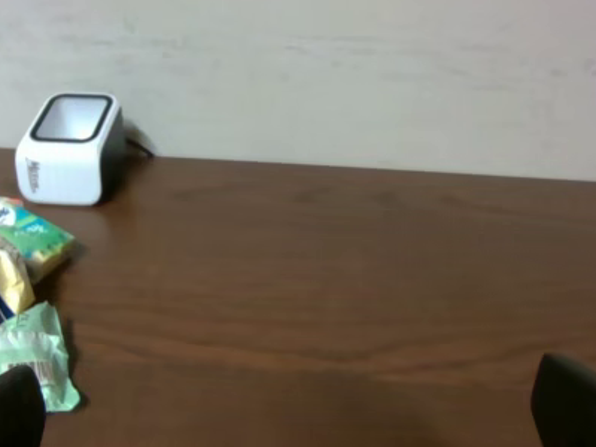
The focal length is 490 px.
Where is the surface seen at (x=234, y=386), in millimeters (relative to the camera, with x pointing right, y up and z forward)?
(-40, -102, 300)

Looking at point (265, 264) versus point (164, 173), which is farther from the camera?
point (164, 173)

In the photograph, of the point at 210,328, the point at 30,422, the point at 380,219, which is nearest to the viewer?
the point at 30,422

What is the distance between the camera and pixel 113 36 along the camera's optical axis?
0.541 m

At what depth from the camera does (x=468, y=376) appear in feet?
1.045

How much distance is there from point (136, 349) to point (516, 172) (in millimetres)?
489

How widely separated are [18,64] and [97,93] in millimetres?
98

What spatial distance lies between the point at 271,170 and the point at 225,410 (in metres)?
0.349

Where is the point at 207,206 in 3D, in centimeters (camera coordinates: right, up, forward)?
(-9.5, 1.8, 50.4)

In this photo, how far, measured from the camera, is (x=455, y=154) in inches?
23.30

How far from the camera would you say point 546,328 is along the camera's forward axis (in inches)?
14.31

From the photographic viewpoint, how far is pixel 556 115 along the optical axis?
1.850 ft

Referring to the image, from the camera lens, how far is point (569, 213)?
52.3 cm

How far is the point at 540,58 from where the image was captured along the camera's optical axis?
0.535 m

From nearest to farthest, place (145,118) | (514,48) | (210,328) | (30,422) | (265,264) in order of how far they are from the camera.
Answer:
(30,422) → (210,328) → (265,264) → (514,48) → (145,118)

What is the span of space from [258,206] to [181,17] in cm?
22.8

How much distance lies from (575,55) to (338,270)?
36.3cm

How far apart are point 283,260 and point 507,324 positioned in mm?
184

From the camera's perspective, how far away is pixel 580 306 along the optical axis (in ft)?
1.269

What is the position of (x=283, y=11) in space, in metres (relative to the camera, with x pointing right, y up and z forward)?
(-0.016, 0.228, 0.521)

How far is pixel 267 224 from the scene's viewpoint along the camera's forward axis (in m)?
0.476

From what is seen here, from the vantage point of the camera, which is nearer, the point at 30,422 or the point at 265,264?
the point at 30,422

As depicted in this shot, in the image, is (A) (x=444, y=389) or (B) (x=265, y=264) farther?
(B) (x=265, y=264)
